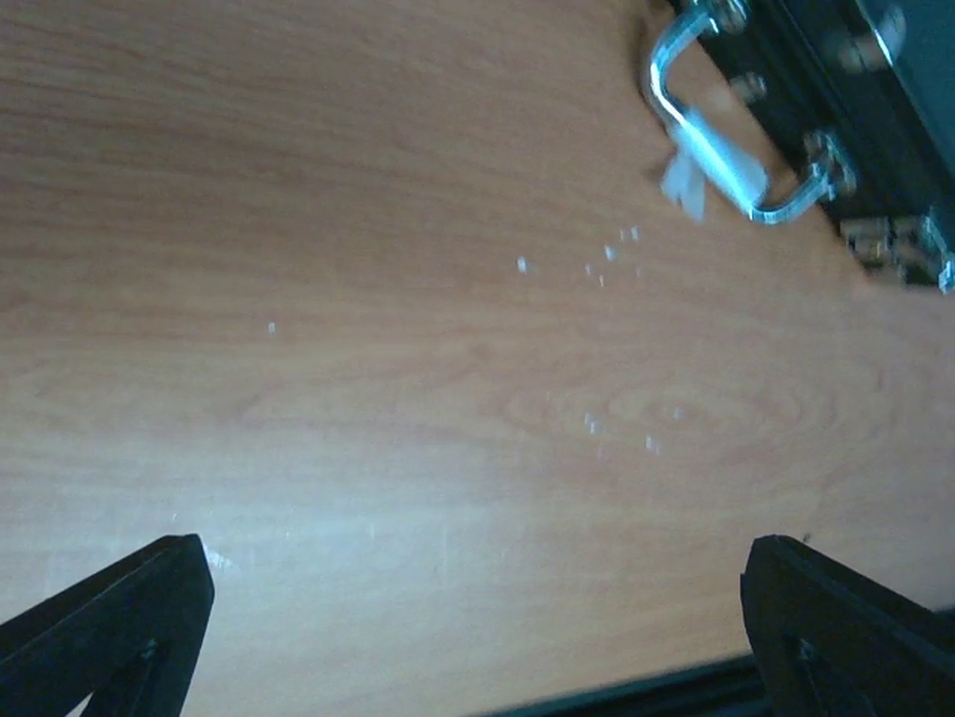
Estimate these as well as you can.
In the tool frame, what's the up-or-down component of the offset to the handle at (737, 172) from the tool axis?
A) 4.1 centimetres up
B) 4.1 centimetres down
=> A
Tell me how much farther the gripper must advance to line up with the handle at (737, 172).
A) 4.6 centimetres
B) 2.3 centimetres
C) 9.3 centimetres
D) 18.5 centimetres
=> D
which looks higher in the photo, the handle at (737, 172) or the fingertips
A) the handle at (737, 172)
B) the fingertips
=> A
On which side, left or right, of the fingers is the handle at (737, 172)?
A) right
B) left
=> A
